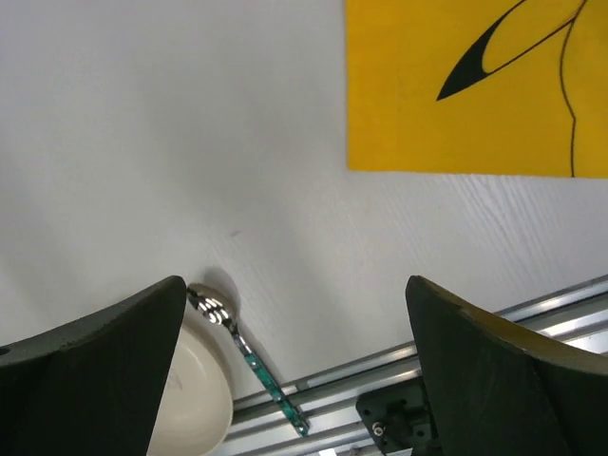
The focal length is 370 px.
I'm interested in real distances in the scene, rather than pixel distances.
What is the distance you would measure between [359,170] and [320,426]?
28.3 cm

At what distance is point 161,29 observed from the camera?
1.066ft

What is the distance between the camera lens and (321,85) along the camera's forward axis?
31.2 centimetres

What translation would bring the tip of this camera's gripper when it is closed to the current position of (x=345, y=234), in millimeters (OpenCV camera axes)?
(42, -17, 195)

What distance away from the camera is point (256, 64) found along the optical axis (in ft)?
1.042

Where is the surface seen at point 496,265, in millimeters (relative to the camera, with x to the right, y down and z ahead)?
(168, 30, 323)

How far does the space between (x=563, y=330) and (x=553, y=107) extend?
7.51 inches

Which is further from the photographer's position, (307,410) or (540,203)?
(307,410)

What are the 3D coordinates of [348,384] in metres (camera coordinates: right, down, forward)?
(0.047, 0.161, 0.390)

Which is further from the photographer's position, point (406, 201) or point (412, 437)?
point (412, 437)

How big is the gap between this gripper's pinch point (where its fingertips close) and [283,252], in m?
0.214

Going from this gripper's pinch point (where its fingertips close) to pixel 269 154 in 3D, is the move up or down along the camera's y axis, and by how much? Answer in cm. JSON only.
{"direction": "up", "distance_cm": 9.0}

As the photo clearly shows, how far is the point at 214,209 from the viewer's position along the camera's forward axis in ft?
1.194

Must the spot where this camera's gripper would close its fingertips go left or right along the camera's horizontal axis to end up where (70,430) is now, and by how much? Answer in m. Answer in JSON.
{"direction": "left", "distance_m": 0.044}

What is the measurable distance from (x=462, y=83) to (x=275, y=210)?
18.9 centimetres

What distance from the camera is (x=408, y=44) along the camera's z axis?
0.290 metres

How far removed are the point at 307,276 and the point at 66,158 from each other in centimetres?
27.6

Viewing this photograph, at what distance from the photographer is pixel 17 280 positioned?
1.457ft

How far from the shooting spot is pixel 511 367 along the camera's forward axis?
0.076 m

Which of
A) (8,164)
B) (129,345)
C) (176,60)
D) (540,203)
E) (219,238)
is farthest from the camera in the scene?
(8,164)

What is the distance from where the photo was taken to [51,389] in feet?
0.226

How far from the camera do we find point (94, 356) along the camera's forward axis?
0.083 metres

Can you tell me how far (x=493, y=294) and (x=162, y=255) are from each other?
0.325m

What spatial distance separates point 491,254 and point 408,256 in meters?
0.071

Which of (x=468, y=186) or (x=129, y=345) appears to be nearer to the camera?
(x=129, y=345)

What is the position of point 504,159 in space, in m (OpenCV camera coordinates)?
(0.162, -0.058, 0.298)

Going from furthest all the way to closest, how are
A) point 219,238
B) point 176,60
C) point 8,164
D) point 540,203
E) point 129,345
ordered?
point 8,164 → point 219,238 → point 176,60 → point 540,203 → point 129,345
